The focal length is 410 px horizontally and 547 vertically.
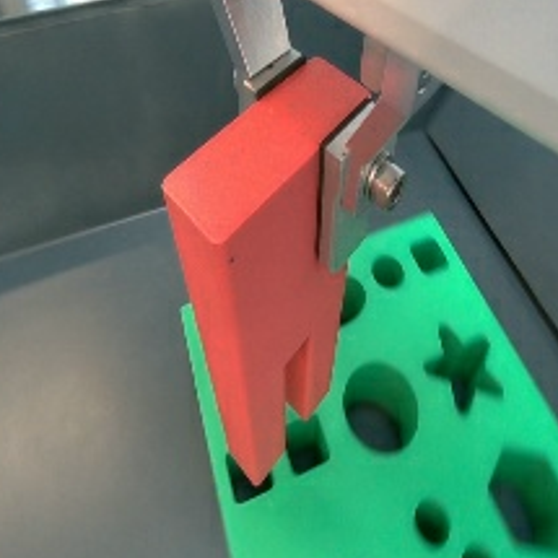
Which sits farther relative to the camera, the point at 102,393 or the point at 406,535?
the point at 102,393

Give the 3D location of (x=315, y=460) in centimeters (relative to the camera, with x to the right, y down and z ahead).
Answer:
(2.7, 10.3, 30.1)

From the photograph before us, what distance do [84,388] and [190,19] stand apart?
0.844 feet

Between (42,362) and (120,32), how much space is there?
0.732 feet

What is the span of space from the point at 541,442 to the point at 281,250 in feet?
0.799

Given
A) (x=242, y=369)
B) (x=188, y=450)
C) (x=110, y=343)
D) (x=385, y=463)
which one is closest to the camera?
(x=242, y=369)

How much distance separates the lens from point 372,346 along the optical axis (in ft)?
0.980

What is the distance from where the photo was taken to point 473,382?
30.8 cm

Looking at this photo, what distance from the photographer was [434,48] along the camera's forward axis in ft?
0.243

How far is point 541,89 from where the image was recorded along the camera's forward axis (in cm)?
6.4

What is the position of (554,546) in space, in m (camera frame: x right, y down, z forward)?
(0.174, 0.127, 0.247)

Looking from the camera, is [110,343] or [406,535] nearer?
[406,535]

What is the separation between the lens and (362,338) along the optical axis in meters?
0.302

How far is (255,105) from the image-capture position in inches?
4.78

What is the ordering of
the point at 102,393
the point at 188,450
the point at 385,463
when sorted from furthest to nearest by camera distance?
the point at 102,393 > the point at 188,450 > the point at 385,463

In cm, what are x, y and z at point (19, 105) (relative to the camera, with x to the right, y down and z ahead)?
(-22.2, -11.2, 35.1)

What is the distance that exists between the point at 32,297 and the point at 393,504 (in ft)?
1.125

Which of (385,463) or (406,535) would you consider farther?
(385,463)

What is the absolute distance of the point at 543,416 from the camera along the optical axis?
0.896ft

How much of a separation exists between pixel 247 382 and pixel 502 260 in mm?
350

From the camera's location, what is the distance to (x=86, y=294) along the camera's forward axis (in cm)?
38.2

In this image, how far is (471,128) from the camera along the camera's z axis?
1.439ft

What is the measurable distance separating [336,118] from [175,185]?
0.048m
